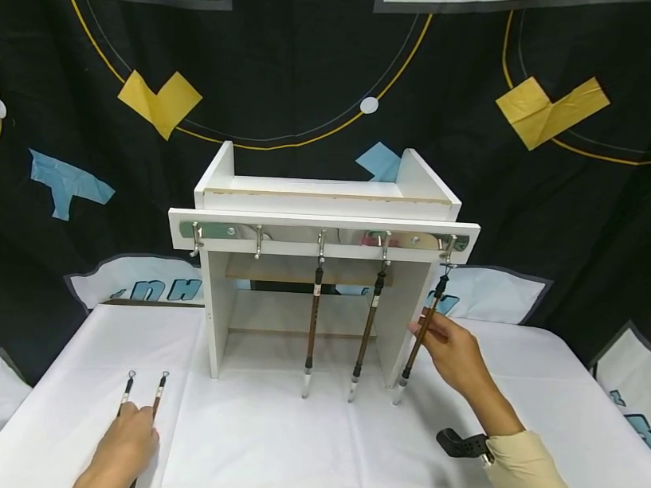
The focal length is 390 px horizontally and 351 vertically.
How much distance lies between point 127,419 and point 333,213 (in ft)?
1.387

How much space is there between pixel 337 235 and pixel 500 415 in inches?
20.80

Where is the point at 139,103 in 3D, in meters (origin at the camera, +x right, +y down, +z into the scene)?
(-0.279, -0.236, 0.561)

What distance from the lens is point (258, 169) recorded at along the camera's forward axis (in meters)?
0.713

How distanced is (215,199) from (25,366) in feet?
1.577

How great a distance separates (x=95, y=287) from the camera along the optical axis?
2.537 ft

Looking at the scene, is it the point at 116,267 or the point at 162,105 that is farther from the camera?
the point at 116,267

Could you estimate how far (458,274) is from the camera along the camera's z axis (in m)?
0.850

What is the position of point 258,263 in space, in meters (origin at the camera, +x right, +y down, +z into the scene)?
(-0.126, 0.040, 0.714)

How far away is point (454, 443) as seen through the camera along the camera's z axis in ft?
1.629

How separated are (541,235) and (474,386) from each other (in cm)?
38.6

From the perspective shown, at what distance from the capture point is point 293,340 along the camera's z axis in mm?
783

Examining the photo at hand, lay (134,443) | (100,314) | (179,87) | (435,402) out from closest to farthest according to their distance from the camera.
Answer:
1. (134,443)
2. (179,87)
3. (435,402)
4. (100,314)

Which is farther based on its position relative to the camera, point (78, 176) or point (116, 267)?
point (116, 267)

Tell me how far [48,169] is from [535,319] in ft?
3.147

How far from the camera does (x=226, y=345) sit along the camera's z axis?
2.422 ft

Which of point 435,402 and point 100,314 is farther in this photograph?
point 100,314

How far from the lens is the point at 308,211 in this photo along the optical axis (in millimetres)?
476

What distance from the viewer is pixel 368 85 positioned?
23.76 inches

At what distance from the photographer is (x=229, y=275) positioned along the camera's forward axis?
701mm

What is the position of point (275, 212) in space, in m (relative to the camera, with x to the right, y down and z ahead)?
(-0.061, -0.043, 0.471)

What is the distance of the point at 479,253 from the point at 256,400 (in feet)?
1.687

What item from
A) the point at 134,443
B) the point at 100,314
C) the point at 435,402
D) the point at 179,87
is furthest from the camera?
the point at 100,314
